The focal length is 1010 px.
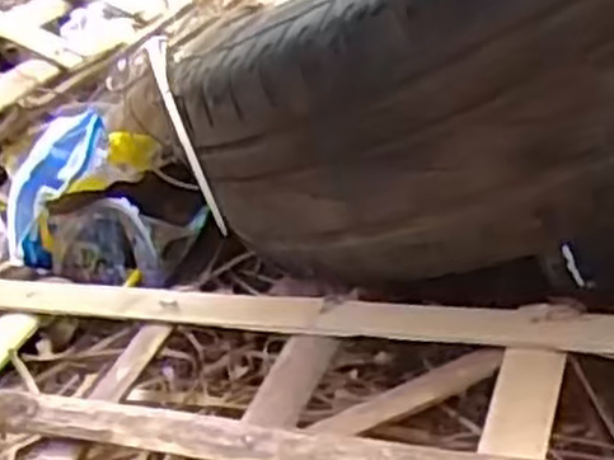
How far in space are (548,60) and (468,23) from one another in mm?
42

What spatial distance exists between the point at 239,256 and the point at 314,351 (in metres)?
0.180

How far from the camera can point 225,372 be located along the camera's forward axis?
0.694m

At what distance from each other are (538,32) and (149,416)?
28.5cm

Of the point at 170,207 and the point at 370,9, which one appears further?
the point at 170,207

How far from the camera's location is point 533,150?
1.651 ft

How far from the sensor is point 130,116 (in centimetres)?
79.8

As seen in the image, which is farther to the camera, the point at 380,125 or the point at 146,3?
the point at 146,3

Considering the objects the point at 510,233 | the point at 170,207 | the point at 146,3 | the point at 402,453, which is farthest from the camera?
the point at 146,3

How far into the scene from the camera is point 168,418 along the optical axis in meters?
0.543

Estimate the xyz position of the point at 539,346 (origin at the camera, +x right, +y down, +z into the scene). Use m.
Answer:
(0.126, 0.063, 0.551)

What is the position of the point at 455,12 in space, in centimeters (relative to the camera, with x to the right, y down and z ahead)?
(7.1, -10.5, 48.3)

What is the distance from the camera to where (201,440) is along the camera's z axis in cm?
52.7

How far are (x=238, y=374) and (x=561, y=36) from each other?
1.090 ft

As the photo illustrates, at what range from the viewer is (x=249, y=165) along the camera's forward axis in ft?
1.970

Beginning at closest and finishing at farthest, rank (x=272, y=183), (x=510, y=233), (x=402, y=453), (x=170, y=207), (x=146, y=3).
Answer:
(x=402, y=453), (x=510, y=233), (x=272, y=183), (x=170, y=207), (x=146, y=3)

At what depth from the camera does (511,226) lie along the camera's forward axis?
537 mm

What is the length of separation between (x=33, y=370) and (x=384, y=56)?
1.089ft

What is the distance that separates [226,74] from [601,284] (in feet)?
1.027

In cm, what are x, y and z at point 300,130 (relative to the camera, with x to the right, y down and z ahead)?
(-0.4, -5.5, 55.0)

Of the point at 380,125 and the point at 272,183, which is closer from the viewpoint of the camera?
the point at 380,125

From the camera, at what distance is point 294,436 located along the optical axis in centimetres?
51.6

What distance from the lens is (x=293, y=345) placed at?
599mm
